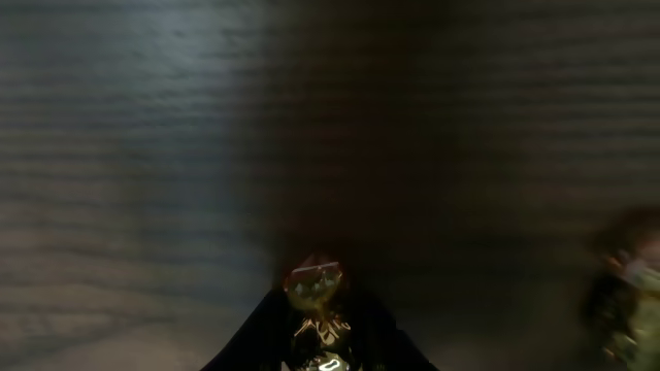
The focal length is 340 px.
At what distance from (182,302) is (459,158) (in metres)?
0.085

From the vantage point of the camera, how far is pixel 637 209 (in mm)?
83

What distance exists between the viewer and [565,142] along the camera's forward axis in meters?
0.079

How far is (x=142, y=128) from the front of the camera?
7.9cm

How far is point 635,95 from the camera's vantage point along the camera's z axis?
76 millimetres

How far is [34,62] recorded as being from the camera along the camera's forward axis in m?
0.074

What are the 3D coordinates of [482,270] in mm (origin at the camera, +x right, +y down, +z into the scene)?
(41, 22, 90)

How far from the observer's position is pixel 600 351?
9.7 cm

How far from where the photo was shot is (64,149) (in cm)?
8.2

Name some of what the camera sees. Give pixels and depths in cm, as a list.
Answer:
- gold candy (312, 285): 7.8 cm

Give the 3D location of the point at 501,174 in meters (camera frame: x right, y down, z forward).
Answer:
(0.042, -0.003, 0.081)

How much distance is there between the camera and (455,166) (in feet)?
0.266

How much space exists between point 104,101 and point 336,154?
0.180 feet

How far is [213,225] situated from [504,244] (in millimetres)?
76

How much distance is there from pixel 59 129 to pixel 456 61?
9.3cm
